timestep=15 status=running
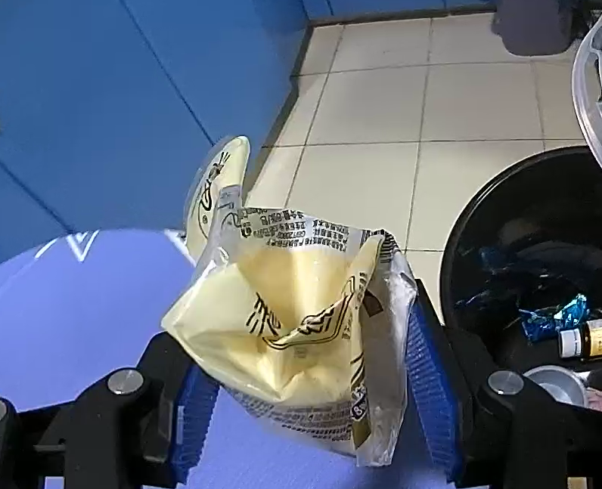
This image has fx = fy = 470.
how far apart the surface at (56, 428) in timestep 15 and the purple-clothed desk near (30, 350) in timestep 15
about 260 millimetres

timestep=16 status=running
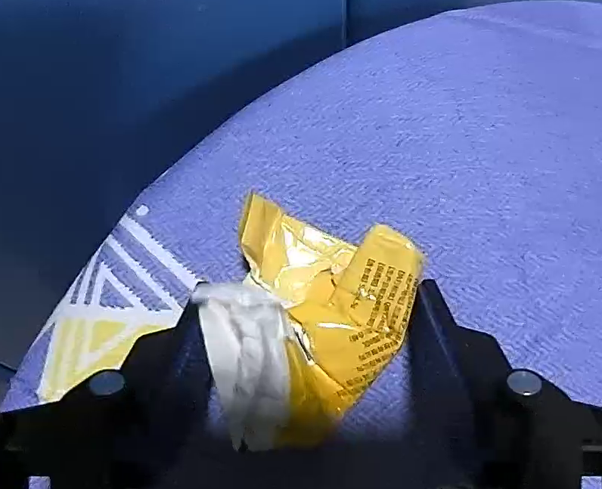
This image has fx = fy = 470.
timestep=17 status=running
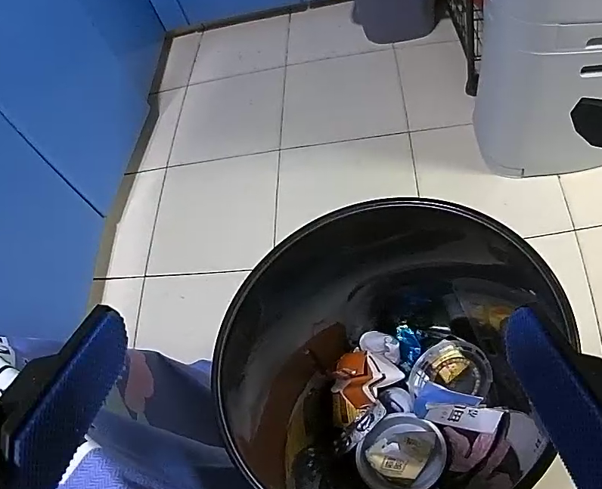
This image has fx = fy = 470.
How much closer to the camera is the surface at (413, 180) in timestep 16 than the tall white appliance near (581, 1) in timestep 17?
352 millimetres

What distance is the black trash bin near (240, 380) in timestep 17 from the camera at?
about 297 millimetres

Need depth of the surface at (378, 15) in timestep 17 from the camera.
about 1047 millimetres

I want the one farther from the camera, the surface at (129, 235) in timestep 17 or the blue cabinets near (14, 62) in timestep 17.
the surface at (129, 235) in timestep 17

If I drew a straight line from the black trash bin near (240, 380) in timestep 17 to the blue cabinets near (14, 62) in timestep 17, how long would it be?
about 767 millimetres

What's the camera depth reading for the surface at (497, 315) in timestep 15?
about 459 millimetres

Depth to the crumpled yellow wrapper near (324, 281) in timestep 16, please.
about 120 millimetres

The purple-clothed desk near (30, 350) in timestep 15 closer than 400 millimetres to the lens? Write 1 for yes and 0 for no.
1

